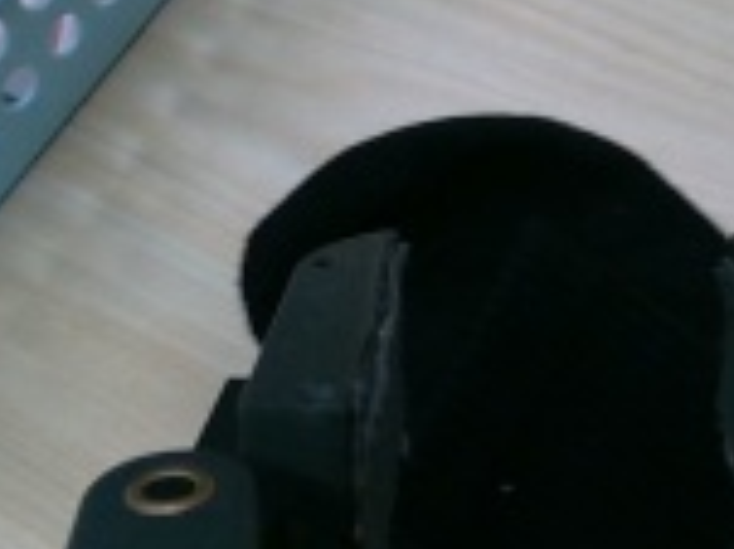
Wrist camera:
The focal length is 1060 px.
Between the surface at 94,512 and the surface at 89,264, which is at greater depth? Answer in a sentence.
The surface at 89,264 is further away.
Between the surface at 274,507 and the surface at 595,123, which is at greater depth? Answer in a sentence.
The surface at 595,123 is further away.
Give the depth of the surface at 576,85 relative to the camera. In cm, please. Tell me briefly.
23.7 cm or so.
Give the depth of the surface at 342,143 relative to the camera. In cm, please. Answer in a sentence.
I'd say 23.7 cm.
